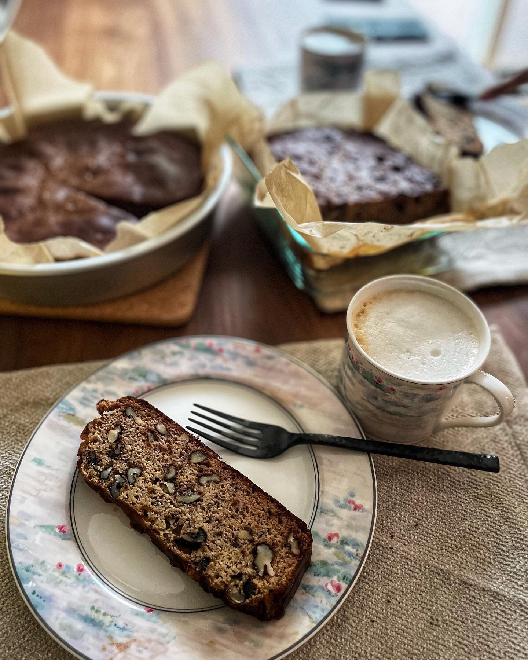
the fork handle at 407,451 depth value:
44.9 centimeters
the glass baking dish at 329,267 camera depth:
54.1 centimeters
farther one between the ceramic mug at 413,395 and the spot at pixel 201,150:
the spot at pixel 201,150
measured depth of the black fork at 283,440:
45.5 centimeters
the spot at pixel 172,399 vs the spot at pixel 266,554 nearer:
the spot at pixel 266,554
